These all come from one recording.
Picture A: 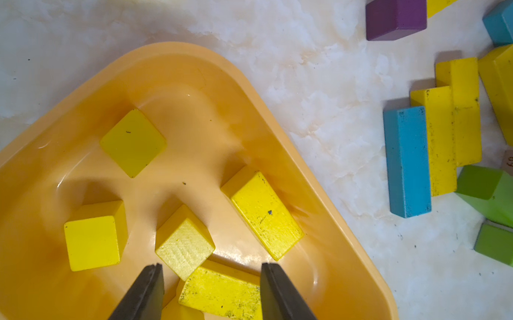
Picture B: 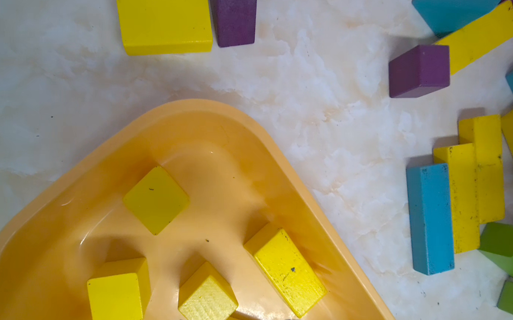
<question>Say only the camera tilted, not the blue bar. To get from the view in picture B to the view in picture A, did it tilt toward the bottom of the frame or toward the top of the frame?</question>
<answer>toward the bottom of the frame</answer>
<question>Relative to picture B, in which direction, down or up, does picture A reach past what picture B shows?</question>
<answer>down</answer>
